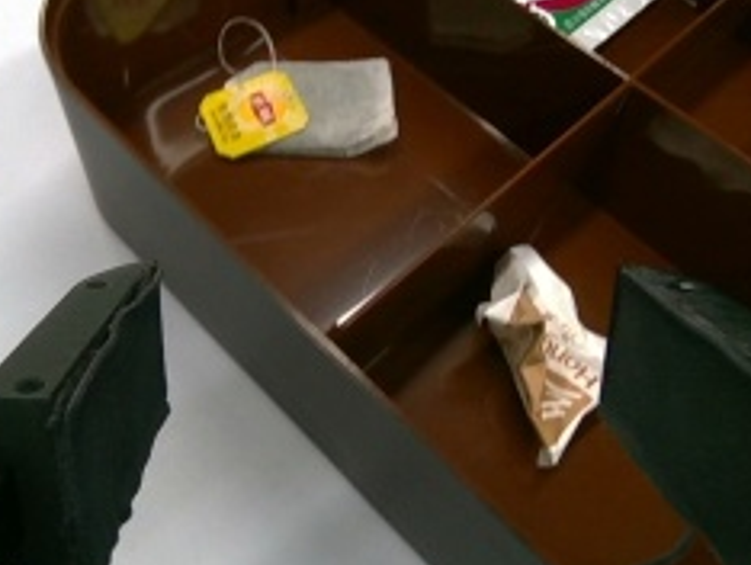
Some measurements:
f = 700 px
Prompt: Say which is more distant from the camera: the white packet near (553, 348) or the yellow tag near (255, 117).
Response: The yellow tag.

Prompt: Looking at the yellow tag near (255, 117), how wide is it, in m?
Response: 0.032m.

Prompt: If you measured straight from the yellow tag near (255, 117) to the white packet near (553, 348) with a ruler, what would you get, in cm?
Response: 12.0cm.

